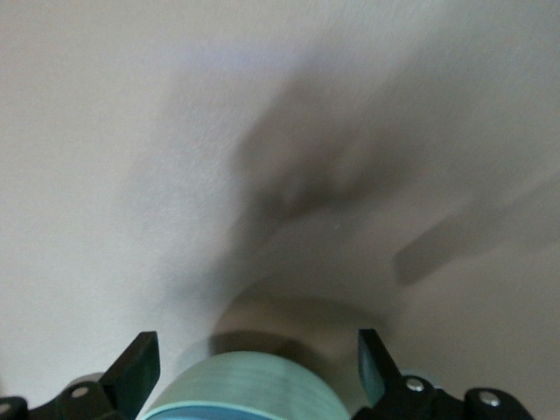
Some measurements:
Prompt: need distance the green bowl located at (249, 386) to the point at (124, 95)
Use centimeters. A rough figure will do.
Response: roughly 16 cm

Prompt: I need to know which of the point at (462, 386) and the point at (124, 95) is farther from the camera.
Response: the point at (462, 386)

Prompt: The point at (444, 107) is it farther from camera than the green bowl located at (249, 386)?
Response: no

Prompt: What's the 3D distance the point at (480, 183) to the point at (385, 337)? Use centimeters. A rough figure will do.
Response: roughly 10 cm

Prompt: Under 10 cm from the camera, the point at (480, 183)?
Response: no

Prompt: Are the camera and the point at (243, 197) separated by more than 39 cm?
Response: no

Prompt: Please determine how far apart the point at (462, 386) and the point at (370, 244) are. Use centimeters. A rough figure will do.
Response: roughly 11 cm

